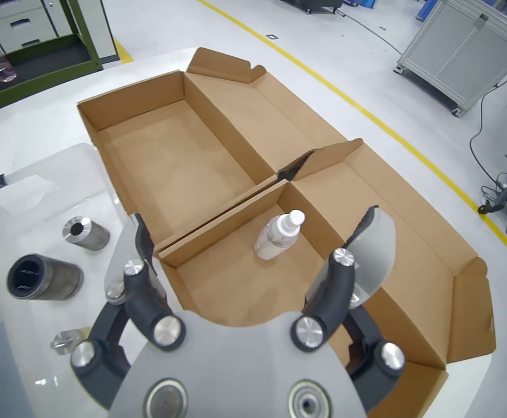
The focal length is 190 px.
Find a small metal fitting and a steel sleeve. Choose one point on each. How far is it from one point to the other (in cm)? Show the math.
Small metal fitting: at (65, 340), depth ≈ 19.4 cm
Steel sleeve: at (86, 232), depth ≈ 24.6 cm
Offset across the image ≈ 11.5 cm
Depth offset = 24.6 − 19.4 = 5.2 cm
Distance = √(offset across the image² + depth offset²) = √(11.5² + 5.2²) = 12.6 cm
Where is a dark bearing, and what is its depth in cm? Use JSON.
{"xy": [44, 276], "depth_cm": 20.1}
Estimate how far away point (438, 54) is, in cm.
181.0
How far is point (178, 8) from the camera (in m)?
2.183
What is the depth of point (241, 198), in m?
0.273
